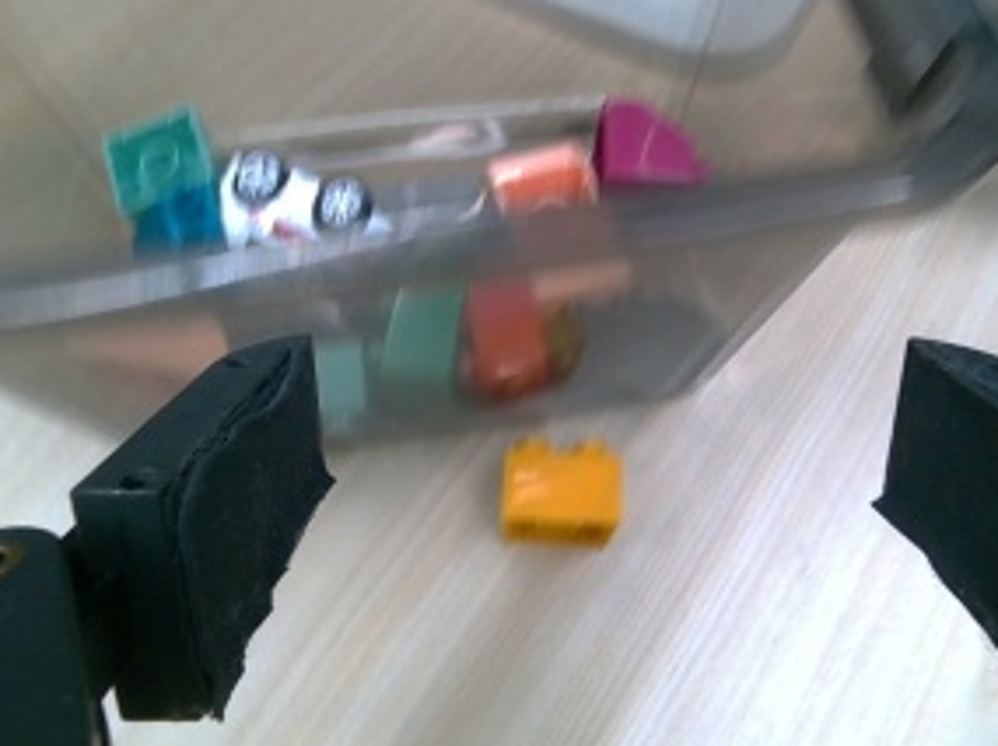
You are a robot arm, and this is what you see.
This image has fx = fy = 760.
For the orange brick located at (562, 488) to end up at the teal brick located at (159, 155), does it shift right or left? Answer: left
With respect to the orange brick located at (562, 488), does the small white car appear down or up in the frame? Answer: up
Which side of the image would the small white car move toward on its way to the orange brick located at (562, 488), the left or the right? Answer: right
